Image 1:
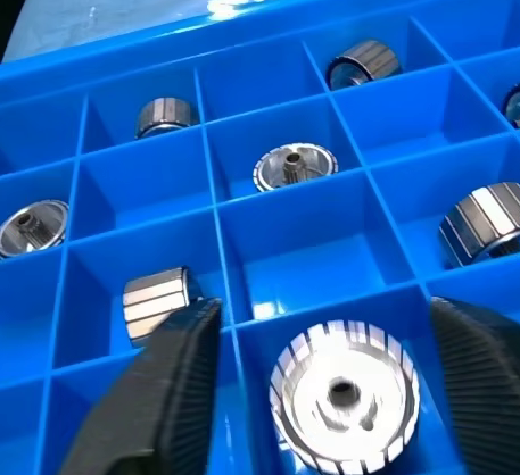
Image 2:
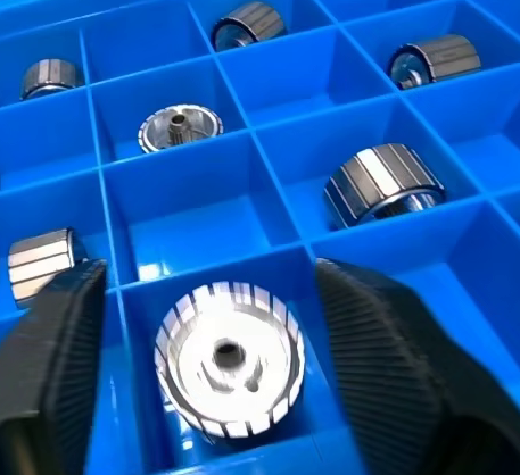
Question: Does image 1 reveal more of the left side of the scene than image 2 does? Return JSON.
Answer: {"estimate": "yes"}

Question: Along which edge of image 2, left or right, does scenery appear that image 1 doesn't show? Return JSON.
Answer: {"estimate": "right"}

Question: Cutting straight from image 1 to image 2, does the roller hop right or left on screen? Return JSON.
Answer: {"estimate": "left"}

